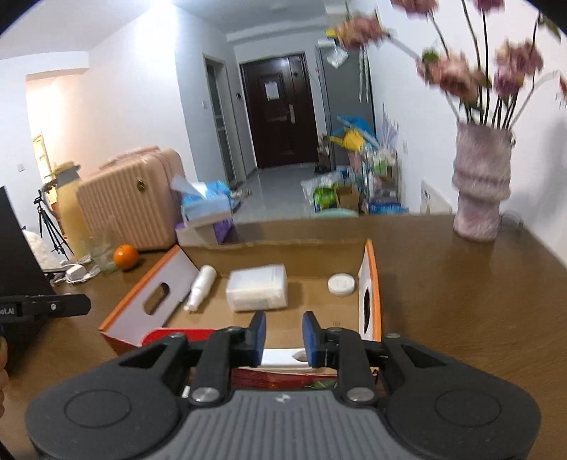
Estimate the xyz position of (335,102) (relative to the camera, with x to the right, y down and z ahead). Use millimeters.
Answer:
(561, -1700, 2530)

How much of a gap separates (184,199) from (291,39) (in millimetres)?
4630

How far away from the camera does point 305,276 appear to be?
1.402ft

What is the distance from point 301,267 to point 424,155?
50.20 inches

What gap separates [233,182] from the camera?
3951 millimetres

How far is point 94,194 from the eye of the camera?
0.536 meters

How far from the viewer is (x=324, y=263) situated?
407 millimetres

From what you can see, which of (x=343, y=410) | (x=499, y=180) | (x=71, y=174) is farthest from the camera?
(x=71, y=174)

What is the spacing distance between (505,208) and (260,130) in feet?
15.002

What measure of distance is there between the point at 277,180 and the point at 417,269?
390.4cm

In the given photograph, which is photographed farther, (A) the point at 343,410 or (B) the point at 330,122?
(B) the point at 330,122

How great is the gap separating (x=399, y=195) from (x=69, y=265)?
2.091 metres

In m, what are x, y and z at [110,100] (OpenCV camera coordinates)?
(-2.113, -1.884, 2.265)

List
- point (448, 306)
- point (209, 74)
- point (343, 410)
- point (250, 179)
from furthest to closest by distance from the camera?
point (250, 179) > point (209, 74) > point (448, 306) > point (343, 410)

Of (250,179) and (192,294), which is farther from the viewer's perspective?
(250,179)

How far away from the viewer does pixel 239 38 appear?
332.0 centimetres

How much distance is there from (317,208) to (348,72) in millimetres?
1606

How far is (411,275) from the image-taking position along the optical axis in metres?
0.400

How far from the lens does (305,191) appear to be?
280.4cm

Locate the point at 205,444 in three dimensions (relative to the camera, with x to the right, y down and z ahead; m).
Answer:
(-0.015, 0.036, 0.039)

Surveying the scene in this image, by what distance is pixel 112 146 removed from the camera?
2564mm

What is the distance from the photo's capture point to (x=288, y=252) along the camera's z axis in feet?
1.354

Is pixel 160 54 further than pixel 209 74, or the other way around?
pixel 209 74
